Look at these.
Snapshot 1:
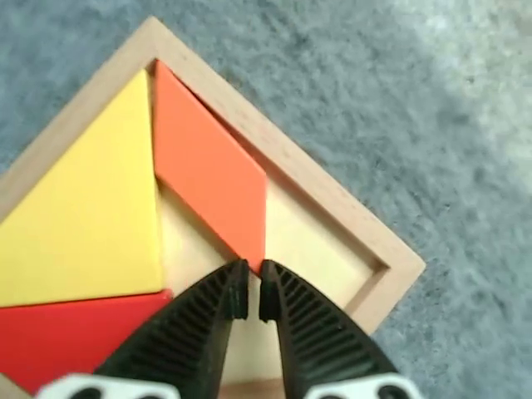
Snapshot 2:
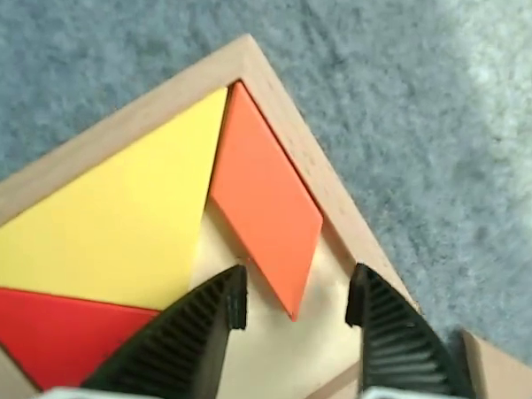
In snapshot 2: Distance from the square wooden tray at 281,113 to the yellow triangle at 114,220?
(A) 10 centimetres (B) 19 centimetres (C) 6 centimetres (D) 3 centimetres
C
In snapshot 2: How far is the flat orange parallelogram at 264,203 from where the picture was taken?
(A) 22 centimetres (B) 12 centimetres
B
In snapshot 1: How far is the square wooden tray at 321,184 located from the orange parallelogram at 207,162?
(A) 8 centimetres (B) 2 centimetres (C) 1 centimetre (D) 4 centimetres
D
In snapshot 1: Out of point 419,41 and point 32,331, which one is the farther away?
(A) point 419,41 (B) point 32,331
A
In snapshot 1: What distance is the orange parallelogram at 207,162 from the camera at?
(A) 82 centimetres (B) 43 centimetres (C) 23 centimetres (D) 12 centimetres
D
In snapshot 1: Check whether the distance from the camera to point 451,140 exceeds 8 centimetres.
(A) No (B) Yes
B
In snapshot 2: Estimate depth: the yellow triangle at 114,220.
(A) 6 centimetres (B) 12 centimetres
B
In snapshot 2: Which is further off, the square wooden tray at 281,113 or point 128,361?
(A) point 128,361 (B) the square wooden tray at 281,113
B
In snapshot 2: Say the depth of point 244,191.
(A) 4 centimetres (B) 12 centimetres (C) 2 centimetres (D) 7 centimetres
B
